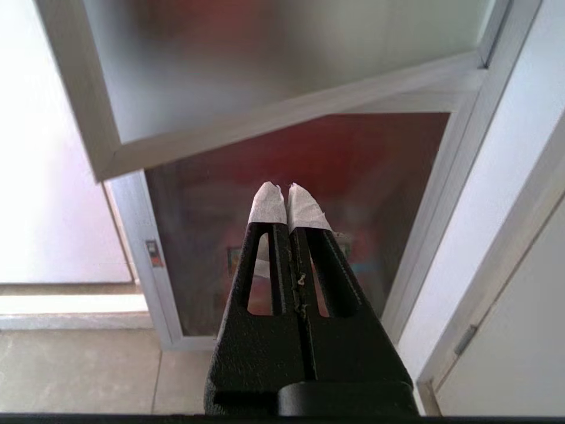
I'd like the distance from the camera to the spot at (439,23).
22.5 inches
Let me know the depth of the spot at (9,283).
46.7 inches
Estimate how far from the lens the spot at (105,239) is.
42.5 inches
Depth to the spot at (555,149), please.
21.0 inches
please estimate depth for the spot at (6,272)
45.2 inches
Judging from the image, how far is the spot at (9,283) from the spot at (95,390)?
18.1 inches
